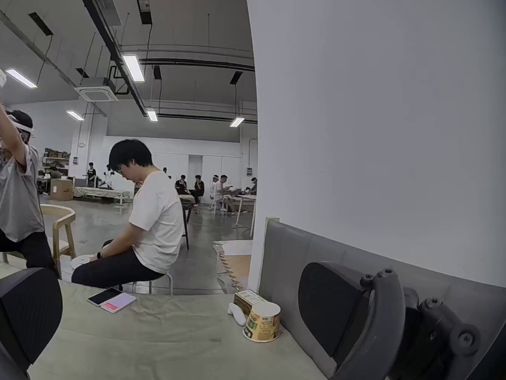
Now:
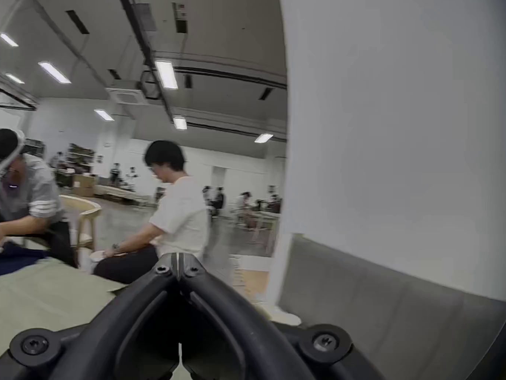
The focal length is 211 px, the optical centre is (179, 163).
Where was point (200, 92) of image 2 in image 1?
[170, 82]
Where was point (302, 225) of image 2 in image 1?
[277, 208]
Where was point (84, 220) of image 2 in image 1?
[60, 227]
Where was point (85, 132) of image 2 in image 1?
[58, 135]
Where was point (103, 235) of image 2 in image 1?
[84, 238]
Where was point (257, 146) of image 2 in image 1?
[231, 130]
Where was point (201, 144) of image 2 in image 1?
[175, 134]
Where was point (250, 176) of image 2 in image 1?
[227, 160]
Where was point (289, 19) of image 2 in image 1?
[250, 1]
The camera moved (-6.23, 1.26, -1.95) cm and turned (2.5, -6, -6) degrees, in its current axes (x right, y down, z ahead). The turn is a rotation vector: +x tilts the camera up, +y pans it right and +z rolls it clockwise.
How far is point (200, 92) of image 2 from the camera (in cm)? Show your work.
Same point in image 1: (170, 82)
Lens distortion: small
Without the rotation = (170, 82) rotated by (-2.5, 6, 6) degrees = (200, 93)
Shift in y = 93 - 92 = 1 px, too small to triangulate
Depth ≈ 864.0 cm
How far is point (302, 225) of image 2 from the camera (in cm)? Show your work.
Same point in image 1: (277, 208)
Lens distortion: too large to triangulate
Depth ≈ 97.9 cm
